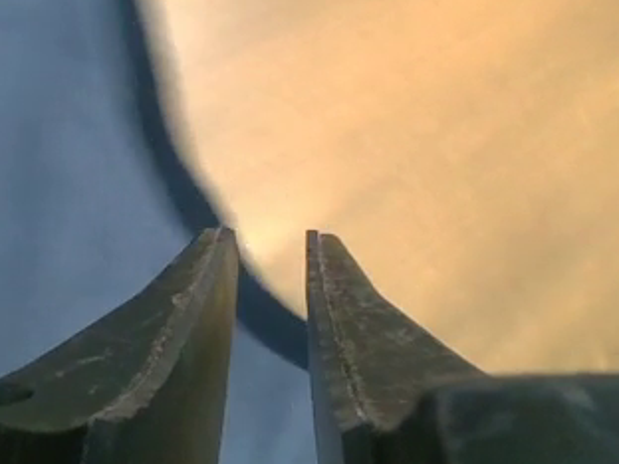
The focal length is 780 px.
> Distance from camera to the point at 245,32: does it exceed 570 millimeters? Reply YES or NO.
NO.
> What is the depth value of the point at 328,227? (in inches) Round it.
11 inches.
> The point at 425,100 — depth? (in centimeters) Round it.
30 centimeters.
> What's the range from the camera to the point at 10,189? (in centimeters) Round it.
22 centimeters.
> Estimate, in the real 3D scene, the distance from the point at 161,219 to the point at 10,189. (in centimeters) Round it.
5 centimeters.
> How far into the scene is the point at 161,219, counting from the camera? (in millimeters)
249 millimeters.
